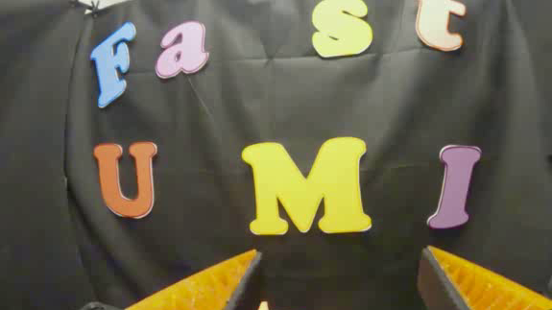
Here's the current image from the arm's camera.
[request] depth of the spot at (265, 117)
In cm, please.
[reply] Approximately 92.9 cm
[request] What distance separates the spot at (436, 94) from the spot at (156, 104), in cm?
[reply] Approximately 93.8 cm
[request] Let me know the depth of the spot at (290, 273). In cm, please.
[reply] Approximately 89.0 cm
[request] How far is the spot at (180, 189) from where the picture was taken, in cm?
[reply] Approximately 100.1 cm
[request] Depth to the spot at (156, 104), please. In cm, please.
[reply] Approximately 104.4 cm
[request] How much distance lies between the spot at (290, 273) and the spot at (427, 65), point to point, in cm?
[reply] Approximately 83.9 cm
